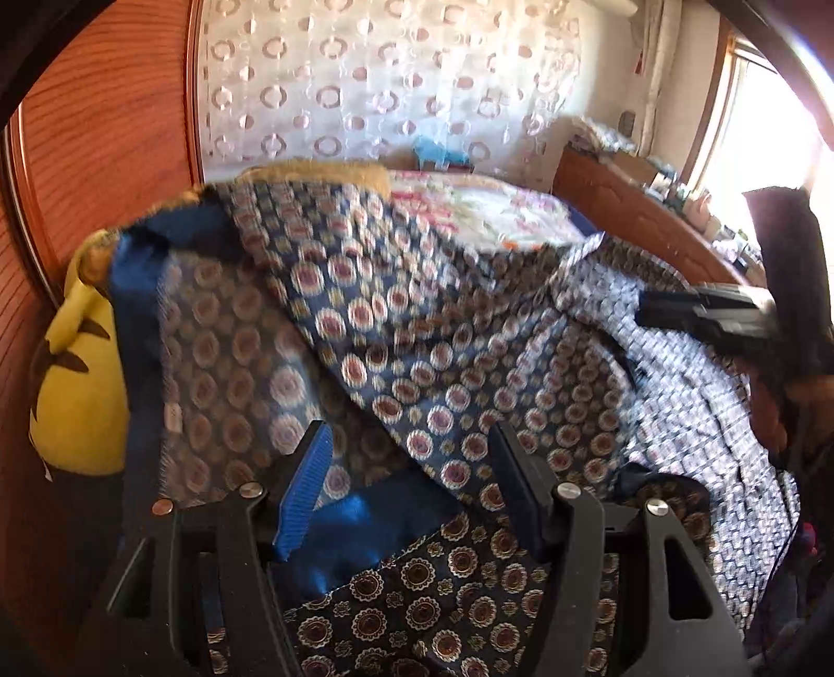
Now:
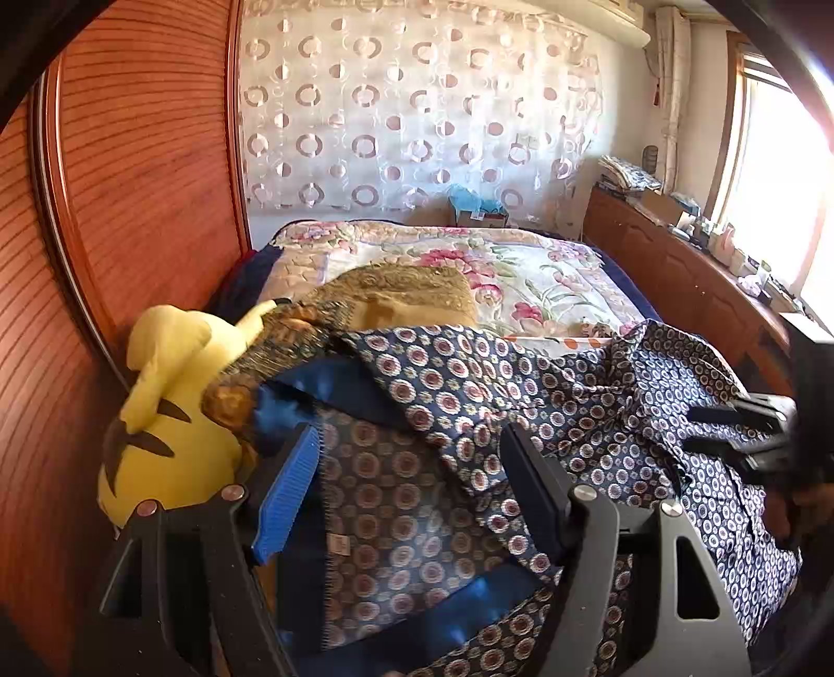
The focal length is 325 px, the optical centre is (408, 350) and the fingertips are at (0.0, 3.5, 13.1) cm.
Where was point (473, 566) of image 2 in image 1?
[349, 480]
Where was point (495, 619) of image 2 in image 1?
[375, 563]
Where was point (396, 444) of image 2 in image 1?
[240, 281]
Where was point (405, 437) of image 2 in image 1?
[249, 272]
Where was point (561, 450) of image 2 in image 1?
[477, 322]
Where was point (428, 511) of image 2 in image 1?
[270, 368]
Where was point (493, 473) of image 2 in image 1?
[363, 324]
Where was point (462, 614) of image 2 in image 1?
[326, 554]
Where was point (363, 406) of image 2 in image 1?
[213, 246]
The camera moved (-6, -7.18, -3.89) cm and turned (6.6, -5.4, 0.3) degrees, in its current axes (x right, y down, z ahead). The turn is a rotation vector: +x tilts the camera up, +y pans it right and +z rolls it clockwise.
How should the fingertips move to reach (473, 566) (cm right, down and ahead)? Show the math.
In image 1: (349, 480)
Lens distortion: too large to triangulate
Estimated depth: about 18.0 cm
Right of the camera: about 4.4 cm
Down from the camera: about 14.6 cm
Offset = (right, down, depth) - fingertips = (4.4, 14.6, 18.0) - (0.0, 3.5, 13.1) = (4.4, 11.1, 4.9) cm
Between the fingers? no
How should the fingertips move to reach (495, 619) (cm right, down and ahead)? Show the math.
In image 1: (375, 563)
Lens distortion: too large to triangulate
Estimated depth: about 15.1 cm
Right of the camera: about 5.7 cm
Down from the camera: about 17.6 cm
Offset = (right, down, depth) - fingertips = (5.7, 17.6, 15.1) - (0.0, 3.5, 13.1) = (5.7, 14.1, 2.0) cm
Between the fingers? no
